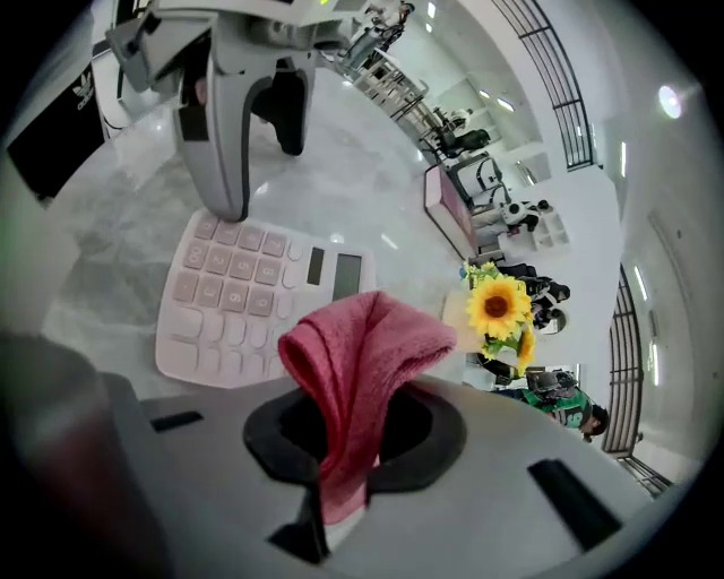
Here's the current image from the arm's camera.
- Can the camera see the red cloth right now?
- Yes.
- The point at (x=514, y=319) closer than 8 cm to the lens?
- No.
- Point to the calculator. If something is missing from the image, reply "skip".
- (x=244, y=299)
